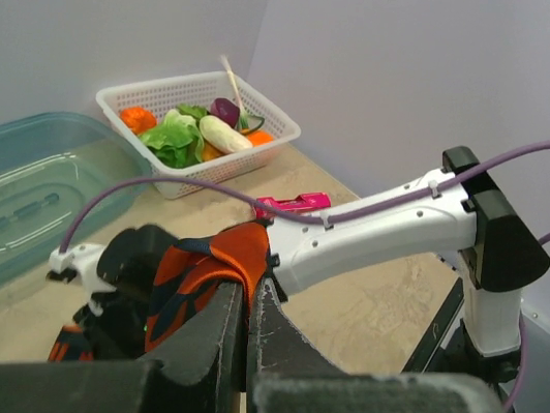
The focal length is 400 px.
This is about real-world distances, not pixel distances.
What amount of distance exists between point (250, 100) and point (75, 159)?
397 millimetres

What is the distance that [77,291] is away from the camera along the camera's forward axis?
56.8 centimetres

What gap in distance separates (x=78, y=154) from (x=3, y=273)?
0.285m

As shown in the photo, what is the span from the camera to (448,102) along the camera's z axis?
0.787 m

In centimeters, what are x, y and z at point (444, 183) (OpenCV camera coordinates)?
(15.0, -2.0, 35.9)

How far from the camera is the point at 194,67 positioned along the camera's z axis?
90.4 cm

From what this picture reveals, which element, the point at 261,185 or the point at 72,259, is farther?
the point at 261,185

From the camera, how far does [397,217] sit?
35.7cm

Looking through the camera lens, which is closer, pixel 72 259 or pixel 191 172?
pixel 72 259

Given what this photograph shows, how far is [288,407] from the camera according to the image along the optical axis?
31 mm

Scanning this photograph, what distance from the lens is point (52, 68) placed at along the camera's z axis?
650 mm

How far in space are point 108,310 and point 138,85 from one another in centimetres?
51.7

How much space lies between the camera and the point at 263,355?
0.076 m

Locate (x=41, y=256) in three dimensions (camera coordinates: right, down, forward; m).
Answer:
(-0.337, 0.072, 0.573)

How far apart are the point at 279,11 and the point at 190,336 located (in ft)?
3.240

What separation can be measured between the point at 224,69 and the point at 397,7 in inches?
16.17

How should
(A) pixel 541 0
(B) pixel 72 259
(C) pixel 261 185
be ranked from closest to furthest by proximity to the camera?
(B) pixel 72 259
(A) pixel 541 0
(C) pixel 261 185

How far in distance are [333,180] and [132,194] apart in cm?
47.7

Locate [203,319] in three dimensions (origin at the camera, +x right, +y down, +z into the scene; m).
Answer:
(-0.018, 0.028, 0.098)

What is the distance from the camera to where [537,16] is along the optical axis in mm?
654

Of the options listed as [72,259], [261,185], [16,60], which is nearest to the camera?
[72,259]

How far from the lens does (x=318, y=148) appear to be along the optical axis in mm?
1014

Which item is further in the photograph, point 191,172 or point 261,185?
point 261,185
